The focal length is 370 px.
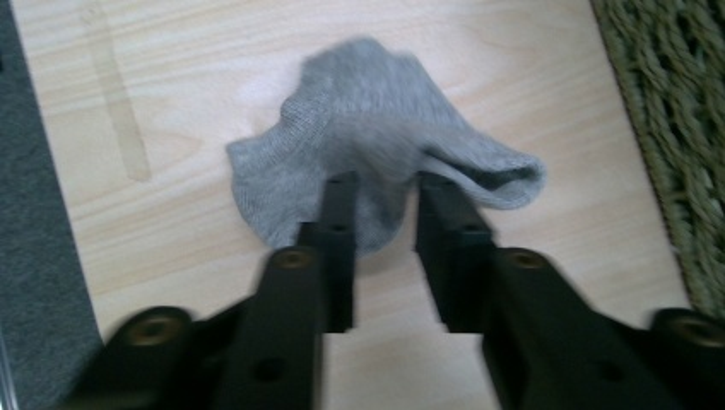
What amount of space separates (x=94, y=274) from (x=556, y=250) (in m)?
0.190

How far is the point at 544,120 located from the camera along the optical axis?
15.7 centimetres

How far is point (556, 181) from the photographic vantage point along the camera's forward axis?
0.156 meters

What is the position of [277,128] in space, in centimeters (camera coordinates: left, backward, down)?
(3.3, -14.6, -3.0)

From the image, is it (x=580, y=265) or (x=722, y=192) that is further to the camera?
(x=580, y=265)

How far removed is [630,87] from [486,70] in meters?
0.058

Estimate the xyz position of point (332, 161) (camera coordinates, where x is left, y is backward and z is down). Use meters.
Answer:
(0.012, -0.143, -0.017)

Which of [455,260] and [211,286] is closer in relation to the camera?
[455,260]

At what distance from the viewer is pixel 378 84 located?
0.146m

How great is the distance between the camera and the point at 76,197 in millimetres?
151

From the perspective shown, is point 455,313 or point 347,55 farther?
point 347,55

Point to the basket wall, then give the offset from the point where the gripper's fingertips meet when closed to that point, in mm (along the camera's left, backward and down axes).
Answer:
[676,103], offset (-105, -23, -39)

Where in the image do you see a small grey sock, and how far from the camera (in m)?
[377,110], 0.144 m

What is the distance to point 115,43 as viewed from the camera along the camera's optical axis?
154mm

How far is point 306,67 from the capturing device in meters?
0.154

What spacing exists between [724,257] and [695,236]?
0.011 meters

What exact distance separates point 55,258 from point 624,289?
38.21 inches

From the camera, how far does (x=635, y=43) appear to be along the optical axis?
0.144 m

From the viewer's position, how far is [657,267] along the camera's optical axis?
15.5 centimetres
